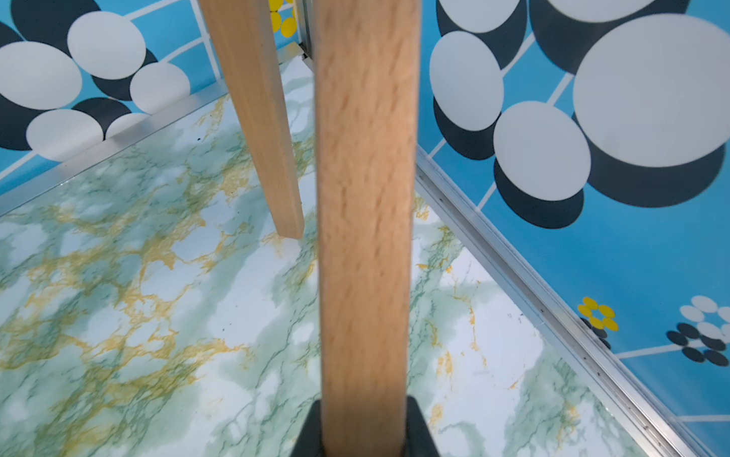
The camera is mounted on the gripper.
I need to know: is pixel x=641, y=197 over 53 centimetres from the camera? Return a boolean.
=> False
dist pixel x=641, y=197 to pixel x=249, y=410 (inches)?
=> Approximately 11.4 inches.
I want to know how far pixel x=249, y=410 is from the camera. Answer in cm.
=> Pixel x=249, y=410 sits about 23.3 centimetres away.
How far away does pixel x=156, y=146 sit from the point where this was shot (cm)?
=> It's 31.0 centimetres away.
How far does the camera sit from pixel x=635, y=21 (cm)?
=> The camera is 17.9 centimetres from pixel x=635, y=21.
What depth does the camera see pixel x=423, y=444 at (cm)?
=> Depth: 7.1 centimetres.
